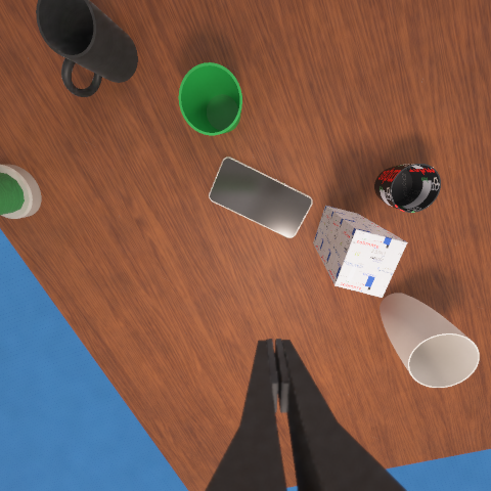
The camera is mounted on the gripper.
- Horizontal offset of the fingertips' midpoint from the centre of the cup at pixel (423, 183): 0.188 meters
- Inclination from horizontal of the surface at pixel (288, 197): 0 deg
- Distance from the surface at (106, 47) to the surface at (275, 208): 0.295 meters
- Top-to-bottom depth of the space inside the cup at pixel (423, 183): 0.060 meters
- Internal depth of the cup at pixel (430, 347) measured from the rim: 0.131 meters
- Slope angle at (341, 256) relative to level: 89 deg
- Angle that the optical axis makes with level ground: 71 deg
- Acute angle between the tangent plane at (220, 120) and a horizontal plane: 0 deg
